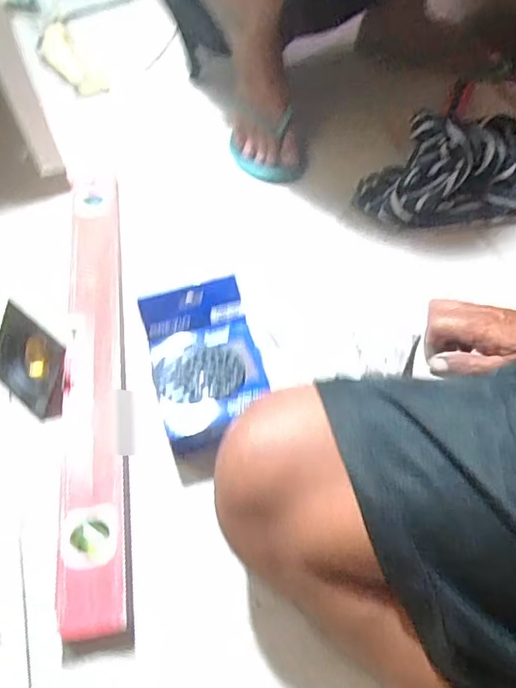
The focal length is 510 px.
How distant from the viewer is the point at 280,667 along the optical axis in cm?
40.3

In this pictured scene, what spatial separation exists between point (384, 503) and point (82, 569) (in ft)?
0.894

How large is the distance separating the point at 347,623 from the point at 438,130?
0.597 meters

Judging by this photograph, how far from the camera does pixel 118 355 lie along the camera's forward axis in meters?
0.553

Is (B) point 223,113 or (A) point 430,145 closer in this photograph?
(A) point 430,145

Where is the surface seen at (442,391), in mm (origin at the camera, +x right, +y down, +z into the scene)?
(137, 35, 380)

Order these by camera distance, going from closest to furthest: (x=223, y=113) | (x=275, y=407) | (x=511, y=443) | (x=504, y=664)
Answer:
1. (x=504, y=664)
2. (x=511, y=443)
3. (x=275, y=407)
4. (x=223, y=113)

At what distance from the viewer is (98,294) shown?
1.991ft

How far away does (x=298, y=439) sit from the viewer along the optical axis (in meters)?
0.341

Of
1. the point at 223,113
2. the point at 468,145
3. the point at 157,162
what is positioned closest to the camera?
the point at 468,145

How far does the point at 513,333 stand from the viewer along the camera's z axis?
44.1 cm

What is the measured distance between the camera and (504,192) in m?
0.666

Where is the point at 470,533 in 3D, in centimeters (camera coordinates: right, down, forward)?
(12.8, 11.4, 30.6)

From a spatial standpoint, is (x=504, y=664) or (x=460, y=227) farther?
(x=460, y=227)

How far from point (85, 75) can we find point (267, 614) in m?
0.821

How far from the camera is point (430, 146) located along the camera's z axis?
2.233ft

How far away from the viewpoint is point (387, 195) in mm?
685

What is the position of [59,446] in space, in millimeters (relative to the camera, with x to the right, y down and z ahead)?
(-200, 103, 516)

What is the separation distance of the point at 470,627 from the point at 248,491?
0.156 m

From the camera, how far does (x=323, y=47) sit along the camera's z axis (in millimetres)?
883

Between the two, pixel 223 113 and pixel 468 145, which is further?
pixel 223 113

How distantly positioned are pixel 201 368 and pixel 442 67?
769 millimetres

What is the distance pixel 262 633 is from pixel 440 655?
157mm
